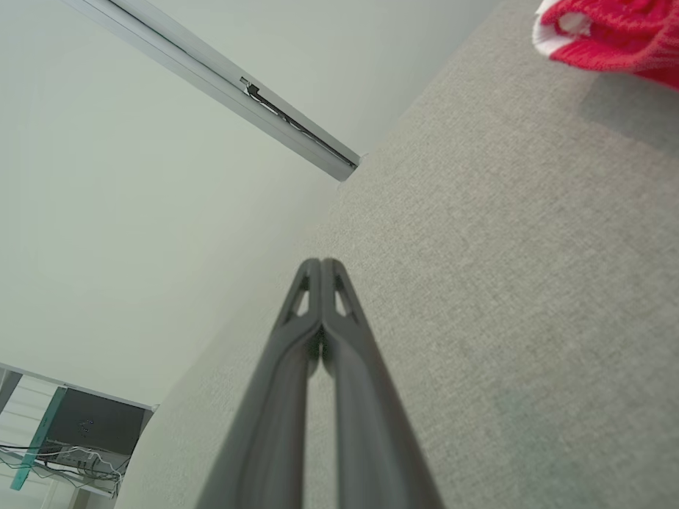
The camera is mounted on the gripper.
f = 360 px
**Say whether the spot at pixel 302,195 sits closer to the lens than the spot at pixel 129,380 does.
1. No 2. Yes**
2. Yes

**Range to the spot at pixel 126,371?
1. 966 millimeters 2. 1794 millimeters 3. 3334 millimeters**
1. 966 millimeters

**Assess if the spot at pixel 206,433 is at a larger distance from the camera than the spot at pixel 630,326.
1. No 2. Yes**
2. Yes

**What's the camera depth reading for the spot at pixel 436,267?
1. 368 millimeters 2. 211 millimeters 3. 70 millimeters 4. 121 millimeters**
2. 211 millimeters

